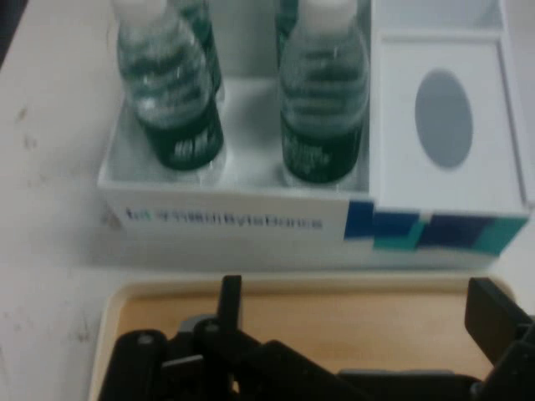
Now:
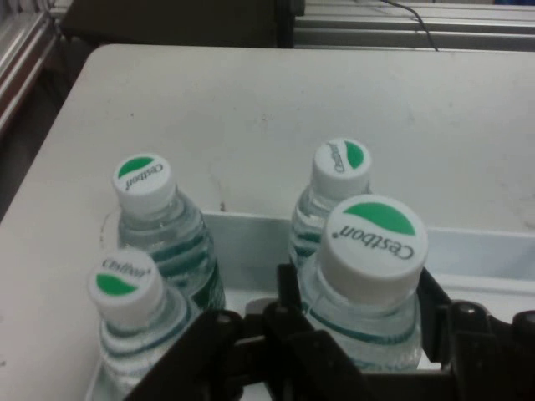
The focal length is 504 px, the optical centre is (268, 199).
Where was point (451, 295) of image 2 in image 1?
[414, 48]
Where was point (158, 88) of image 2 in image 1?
out of view
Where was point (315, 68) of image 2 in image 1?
out of view
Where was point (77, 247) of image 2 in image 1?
[85, 54]
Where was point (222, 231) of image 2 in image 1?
[215, 18]
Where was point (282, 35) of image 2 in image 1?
out of view
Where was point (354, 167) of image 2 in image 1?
out of view
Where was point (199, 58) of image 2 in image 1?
out of view
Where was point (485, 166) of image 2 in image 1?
out of view
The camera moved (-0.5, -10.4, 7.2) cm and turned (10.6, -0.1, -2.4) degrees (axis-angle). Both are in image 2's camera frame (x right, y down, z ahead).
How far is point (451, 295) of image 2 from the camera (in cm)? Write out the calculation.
Match in image 1: (414, 48)
Lens distortion: small
Without the rotation = (414, 48) rotated by (-10.6, 0.1, 2.4) degrees = (414, 151)
Shift in y = 151 - 295 = -144 px
Pixels from centre = 151 - 199 = -48 px
Depth = (focal length * move down - pixels from centre * move ahead) / shift = (504 * (-10.4) - (-48) * 7.2) / (-144) = (-5241.6 - (-345.6)) / (-144) = -4896 / (-144) = 34.0 cm
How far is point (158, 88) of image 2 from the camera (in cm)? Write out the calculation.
Match in image 1: out of view, so can't triangulate
Estimated depth ≈ 62.3 cm
